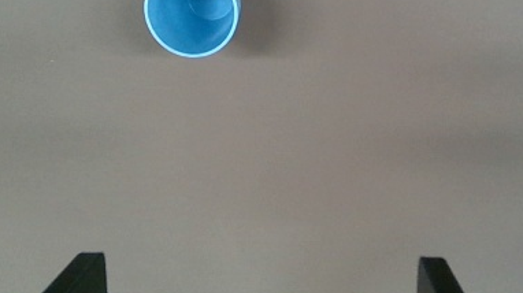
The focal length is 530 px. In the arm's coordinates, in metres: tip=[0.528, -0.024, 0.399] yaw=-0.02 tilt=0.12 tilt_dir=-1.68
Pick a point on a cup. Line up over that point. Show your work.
Cup: pixel (193, 0)
Where the gripper would land: (292, 40)
Offset right in the picture: about -0.100 m
Offset up in the picture: about 0.043 m
Picture right, in the arm's axes = (cos(yaw), sin(yaw)) = (cos(-0.02), sin(-0.02)) = (1.000, -0.020)
Picture up, in the arm's axes = (-sin(yaw), cos(yaw)) = (0.020, 1.000)
Move = offset right * picture right + offset up * picture up = -0.100 * (1.000, -0.020) + 0.043 * (0.020, 1.000) = (-0.099, 0.045) m
Target = tip + move = (0.528, -0.024) + (-0.099, 0.045) = (0.429, 0.021) m
Distance to move = sqrt((-0.099)^2 + 0.045^2) = 0.109 m
Lined up before the move (within 0.02 m)? 0.109 >= 0.02, so no
